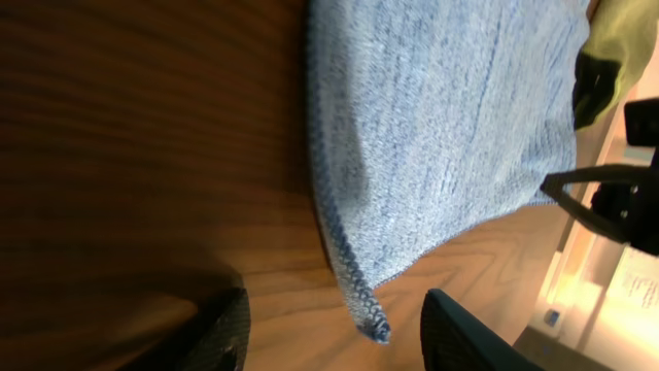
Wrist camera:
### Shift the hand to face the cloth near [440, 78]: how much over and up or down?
The move is 4.6 centimeters right and 5.1 centimeters up.

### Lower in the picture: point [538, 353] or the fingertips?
In the picture, point [538, 353] appears lower than the fingertips.

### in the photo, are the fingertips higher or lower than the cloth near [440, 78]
In the photo, the fingertips appear lower than the cloth near [440, 78].

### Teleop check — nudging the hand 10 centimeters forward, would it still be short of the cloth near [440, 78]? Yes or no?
No.

